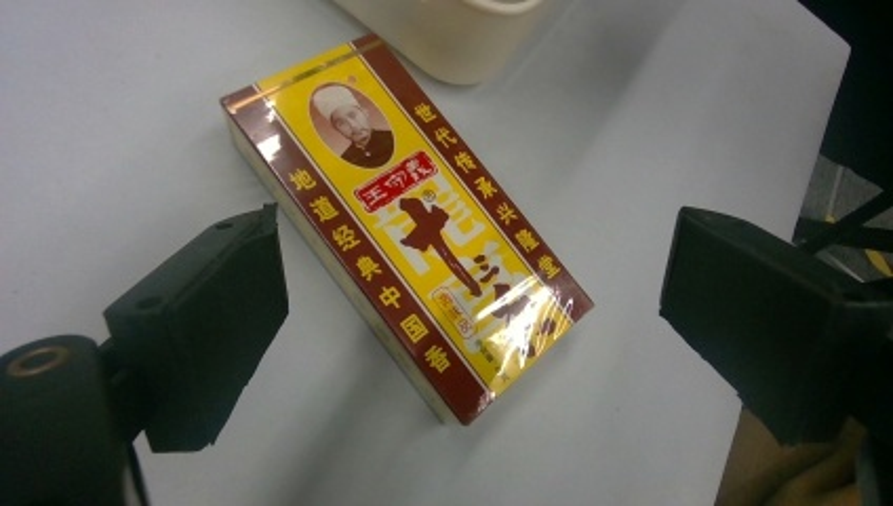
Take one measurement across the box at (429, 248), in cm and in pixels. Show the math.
Actual span: about 12.0 cm
Opposite edges: (288, 68), (526, 372)
Span in the image = sqrt((526 - 288)^2 + (372 - 68)^2) = 386 px
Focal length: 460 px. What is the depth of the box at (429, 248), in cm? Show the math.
Depth = focal length * actual span / span in the image = 460 * 12.0 / 386 = 14.3 cm
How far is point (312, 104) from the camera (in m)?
0.143
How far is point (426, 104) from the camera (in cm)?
15.6
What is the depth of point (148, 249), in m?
0.138
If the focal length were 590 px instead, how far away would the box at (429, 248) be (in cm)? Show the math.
Depth = focal length * actual span / span in the image = 590 * 12.0 / 386 = 18.3 cm
